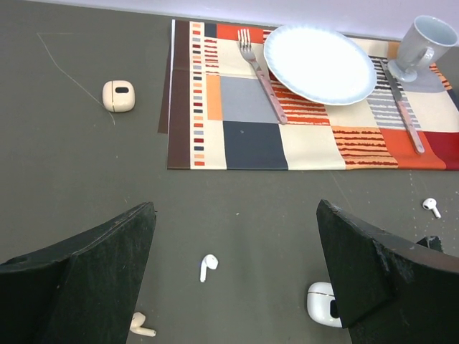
Input: Tell me which of the white charging case at pixel (118,96) and the white earbud at pixel (209,261) sits nearer to the lens.
Output: the white earbud
Input: Measure the width of the white charging case at pixel (118,96) from the image.
Output: 44 mm
